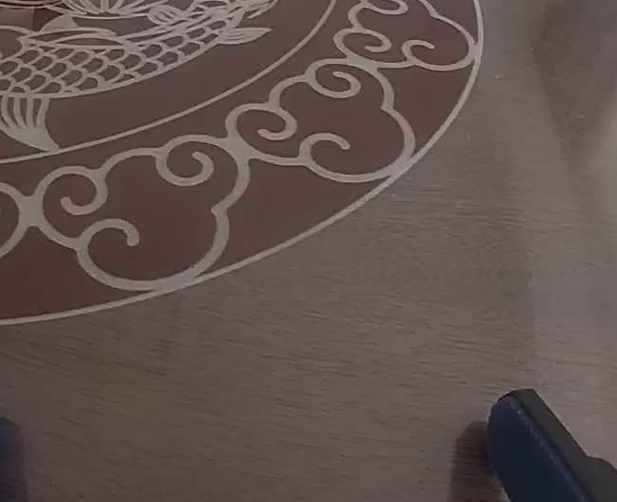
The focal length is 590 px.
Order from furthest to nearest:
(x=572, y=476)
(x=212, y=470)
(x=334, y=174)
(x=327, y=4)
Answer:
(x=327, y=4) > (x=334, y=174) > (x=212, y=470) > (x=572, y=476)

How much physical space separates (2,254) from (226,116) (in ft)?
0.240

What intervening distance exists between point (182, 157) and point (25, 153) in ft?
0.150

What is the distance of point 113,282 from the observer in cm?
13.1

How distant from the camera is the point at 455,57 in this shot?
7.54 inches

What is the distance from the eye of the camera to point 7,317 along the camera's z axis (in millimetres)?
122

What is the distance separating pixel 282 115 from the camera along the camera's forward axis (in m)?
0.166

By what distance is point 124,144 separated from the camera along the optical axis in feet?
0.506

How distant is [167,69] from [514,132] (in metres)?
0.110

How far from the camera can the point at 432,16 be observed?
205 millimetres

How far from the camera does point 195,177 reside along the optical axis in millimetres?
151

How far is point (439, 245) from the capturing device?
14.6 cm

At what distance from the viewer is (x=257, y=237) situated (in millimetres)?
142

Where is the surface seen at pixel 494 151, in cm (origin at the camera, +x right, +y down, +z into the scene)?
(5.6, -2.9, 16.7)

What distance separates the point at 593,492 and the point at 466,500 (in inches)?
1.52

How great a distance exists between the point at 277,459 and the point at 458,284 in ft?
0.198

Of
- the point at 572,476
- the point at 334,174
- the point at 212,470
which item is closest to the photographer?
the point at 572,476

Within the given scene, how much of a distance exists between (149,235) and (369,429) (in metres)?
0.069

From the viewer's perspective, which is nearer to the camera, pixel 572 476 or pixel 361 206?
pixel 572 476

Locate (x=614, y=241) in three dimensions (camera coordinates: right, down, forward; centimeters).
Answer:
(8.9, -0.2, 15.3)

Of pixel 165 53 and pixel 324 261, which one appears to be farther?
pixel 165 53

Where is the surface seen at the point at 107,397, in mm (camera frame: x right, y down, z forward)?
(-41, 31, 116)

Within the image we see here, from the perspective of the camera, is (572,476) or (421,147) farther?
(421,147)
